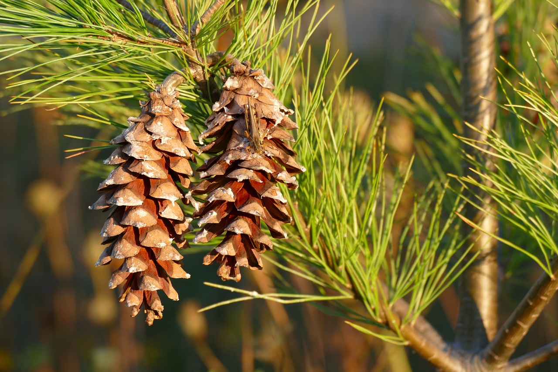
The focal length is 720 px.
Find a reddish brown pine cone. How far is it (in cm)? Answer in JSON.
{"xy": [148, 203], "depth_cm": 38.7}
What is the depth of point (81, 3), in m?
0.390
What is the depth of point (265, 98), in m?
0.386
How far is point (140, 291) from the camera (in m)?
0.397
